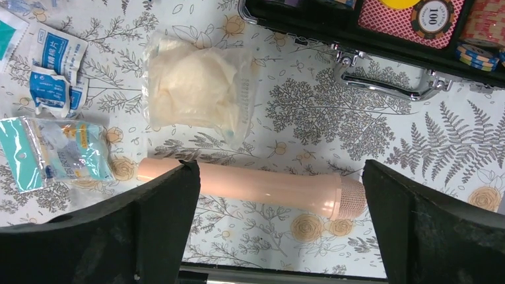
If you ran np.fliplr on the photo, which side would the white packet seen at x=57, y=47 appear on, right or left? right
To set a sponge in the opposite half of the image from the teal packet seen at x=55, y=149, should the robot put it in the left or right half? right
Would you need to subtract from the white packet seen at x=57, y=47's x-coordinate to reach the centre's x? no
